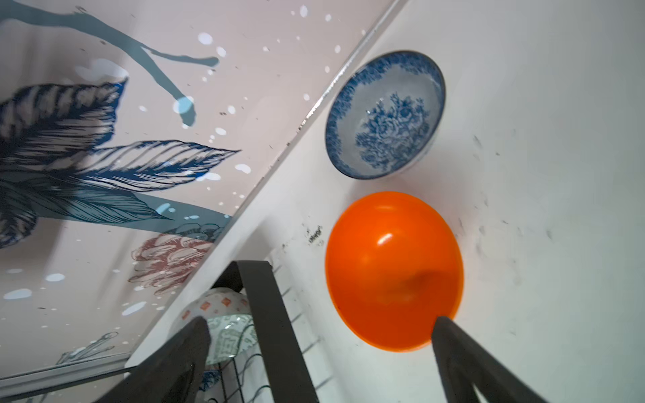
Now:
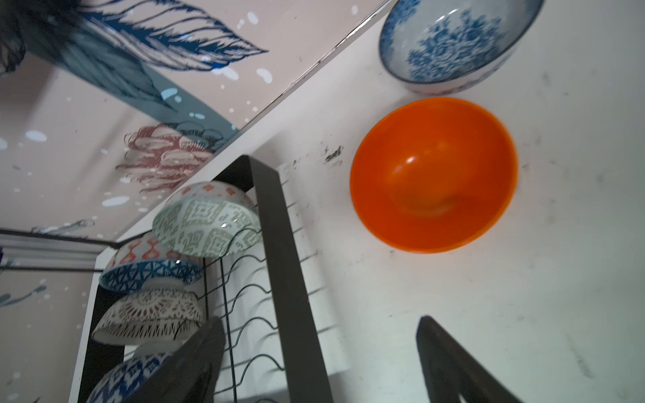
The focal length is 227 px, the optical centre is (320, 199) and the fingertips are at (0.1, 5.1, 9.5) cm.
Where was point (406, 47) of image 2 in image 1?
[352, 133]
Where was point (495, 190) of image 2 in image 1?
[450, 270]
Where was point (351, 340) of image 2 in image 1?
out of view
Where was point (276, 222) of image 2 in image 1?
[272, 323]
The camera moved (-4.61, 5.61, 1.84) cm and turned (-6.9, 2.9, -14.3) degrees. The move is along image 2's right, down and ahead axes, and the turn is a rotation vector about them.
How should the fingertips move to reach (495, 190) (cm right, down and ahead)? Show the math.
In image 1: (450, 270)
Lens distortion: small
Corrected for the turn = (450, 270) rotated by (6.9, -2.9, 14.3) degrees = (414, 266)
Shift in x = 414 - 495 = -81 px
Pixels from centre = 414 - 320 = 94 px
Depth = (focal length · move right - pixels from centre · move ahead) / shift = (227 · (-4.61) - 94 · 1.84) / (-81) = (-1046.47 - 172.96) / (-81) = -1219.43 / (-81) = 15.1 cm
Right of the camera = (x - centre x) · depth / focal length = (495 - 320) · 15.1 / 227 = 11.6 cm
Down from the camera = (y - centre y) · depth / focal length = (190 - 199) · 15.1 / 227 = -0.6 cm
From the fingertips = (right, down, depth) - fingertips = (11.6, -0.6, 15.1) - (0.1, 5.1, 9.5) = (11.5, -5.7, 5.6) cm
Between the fingers? no
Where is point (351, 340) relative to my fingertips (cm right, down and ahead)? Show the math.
In image 1: out of view, so can't triangulate
Depth ≈ 22.0 cm
Right of the camera ≈ 3.0 cm
Down from the camera ≈ 12.8 cm
From the fingertips = (right, down, depth) - fingertips = (3.0, 12.8, 22.0) - (0.1, 5.1, 9.5) = (2.9, 7.7, 12.5) cm
Between the fingers? no
